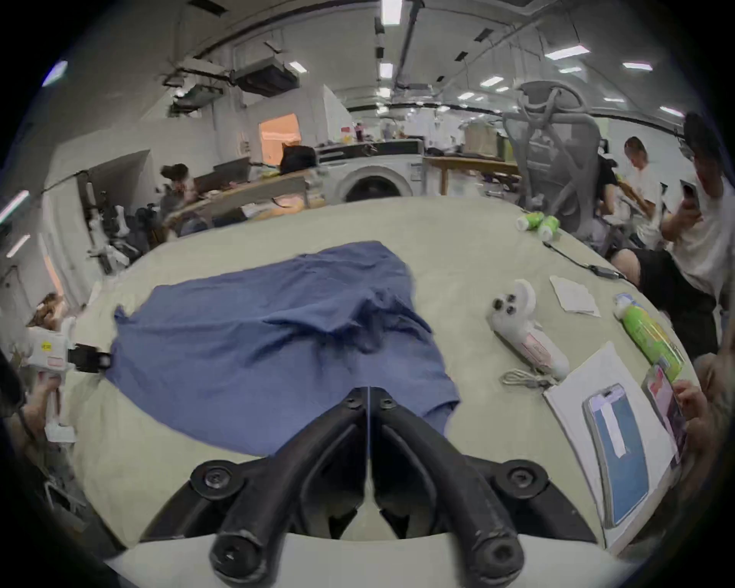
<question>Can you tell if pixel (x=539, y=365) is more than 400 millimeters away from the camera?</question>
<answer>No</answer>
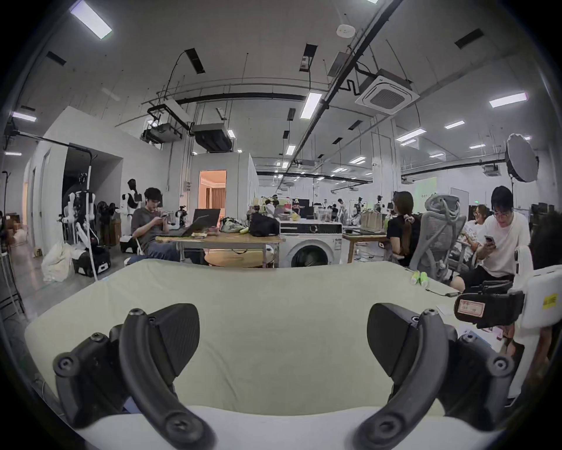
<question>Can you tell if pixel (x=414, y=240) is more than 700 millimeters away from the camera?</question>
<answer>Yes</answer>
